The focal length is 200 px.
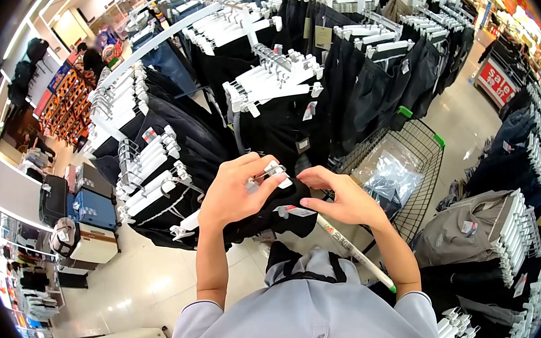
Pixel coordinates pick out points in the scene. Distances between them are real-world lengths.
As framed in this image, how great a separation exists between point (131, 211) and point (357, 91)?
101.8cm

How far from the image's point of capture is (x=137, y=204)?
50.7 centimetres

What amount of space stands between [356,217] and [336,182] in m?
0.07

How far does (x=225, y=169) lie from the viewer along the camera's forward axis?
0.27 m

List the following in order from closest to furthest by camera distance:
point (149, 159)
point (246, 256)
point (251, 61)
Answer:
point (149, 159) → point (251, 61) → point (246, 256)

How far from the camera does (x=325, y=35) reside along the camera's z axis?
73.7cm

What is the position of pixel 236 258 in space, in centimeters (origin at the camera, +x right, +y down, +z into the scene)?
(-30.0, 77.0, 156.6)

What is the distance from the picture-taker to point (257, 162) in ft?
0.96

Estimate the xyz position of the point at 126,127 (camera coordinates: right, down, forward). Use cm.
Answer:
(-48.0, -14.1, 51.8)

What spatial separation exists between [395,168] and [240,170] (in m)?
1.13

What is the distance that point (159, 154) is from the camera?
1.857 ft

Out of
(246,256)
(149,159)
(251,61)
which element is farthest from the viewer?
(246,256)

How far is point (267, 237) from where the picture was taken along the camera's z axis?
0.61m

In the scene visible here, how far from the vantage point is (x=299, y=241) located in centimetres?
145.7

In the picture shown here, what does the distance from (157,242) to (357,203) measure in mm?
724

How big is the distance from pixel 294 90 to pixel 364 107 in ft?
1.67

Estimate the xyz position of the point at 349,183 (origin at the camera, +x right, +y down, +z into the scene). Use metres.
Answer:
(0.128, 0.024, 0.301)

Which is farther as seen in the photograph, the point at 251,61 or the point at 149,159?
the point at 251,61

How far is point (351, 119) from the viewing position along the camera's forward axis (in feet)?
3.28

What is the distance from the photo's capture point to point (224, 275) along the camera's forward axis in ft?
1.23

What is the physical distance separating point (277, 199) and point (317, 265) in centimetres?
28.7

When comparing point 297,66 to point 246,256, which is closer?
point 297,66
